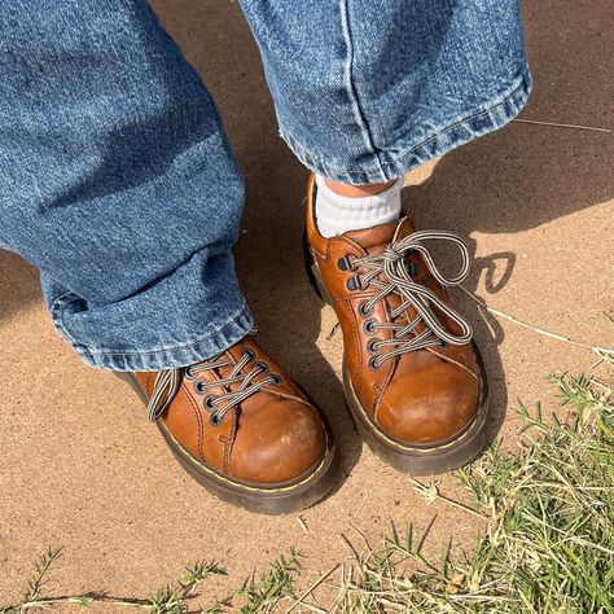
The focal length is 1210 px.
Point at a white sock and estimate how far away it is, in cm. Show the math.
Position in the image: (354, 209)
Opposite edges: (316, 213), (399, 204)
Size in pixels = √((399 - 316)² + (213 - 204)²) = 83 px
True size ≈ 7.2 cm
Depth = focal length · true size / size in pixels = 1210 · 7.2 / 83 = 105.0 cm
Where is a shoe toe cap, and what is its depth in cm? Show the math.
Position in the image: (429, 404)
Opposite edges: (377, 421), (478, 386)
Size in pixels = √((478 - 377)² + (421 - 386)²) = 107 px
True size ≈ 8.8 cm
Depth = focal length · true size / size in pixels = 1210 · 8.8 / 107 = 99.5 cm
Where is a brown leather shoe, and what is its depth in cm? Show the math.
Position in the image: (402, 343)
Opposite edges: (311, 178), (448, 468)
Size in pixels = √((448 - 311)² + (468 - 178)²) = 321 px
True size ≈ 27.1 cm
Depth = focal length · true size / size in pixels = 1210 · 27.1 / 321 = 102.2 cm
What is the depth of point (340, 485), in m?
1.032
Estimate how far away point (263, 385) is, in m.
1.021
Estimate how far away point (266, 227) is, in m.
1.205
